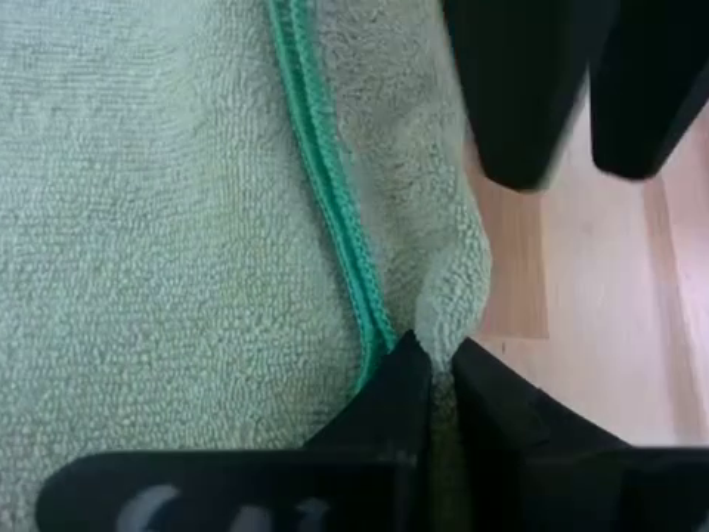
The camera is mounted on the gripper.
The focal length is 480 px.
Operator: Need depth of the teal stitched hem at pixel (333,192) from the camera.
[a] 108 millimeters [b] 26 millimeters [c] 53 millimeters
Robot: a
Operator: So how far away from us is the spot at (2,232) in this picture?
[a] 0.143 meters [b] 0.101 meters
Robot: b
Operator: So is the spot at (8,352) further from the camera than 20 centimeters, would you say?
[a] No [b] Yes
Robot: a
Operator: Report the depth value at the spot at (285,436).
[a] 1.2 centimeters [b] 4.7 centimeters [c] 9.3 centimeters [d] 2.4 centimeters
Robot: c
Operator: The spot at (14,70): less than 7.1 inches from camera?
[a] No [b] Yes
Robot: b
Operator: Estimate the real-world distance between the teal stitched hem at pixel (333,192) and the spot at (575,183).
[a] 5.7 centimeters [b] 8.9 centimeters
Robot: a
